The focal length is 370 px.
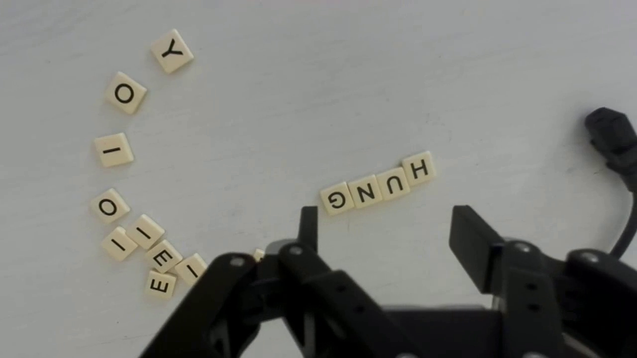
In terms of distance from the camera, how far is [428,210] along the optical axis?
0.825ft

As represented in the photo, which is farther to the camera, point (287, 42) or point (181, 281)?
point (181, 281)

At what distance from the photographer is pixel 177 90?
0.222 metres

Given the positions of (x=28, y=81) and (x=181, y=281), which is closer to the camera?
(x=28, y=81)

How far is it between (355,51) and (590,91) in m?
0.152

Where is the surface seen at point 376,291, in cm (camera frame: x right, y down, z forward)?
(4.1, 8.1, 26.9)

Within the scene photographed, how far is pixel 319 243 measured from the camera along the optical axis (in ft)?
0.839

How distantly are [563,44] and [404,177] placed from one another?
0.406ft

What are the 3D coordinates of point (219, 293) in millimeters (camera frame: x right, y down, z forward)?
(-27, 31, 99)

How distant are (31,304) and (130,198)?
115 millimetres

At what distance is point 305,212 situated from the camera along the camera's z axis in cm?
15.6

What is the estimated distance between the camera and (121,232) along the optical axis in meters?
0.245

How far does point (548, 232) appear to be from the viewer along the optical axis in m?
0.260

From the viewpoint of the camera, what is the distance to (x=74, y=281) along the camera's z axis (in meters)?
0.258

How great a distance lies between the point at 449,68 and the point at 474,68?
0.050ft

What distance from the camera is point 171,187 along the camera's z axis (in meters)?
0.240
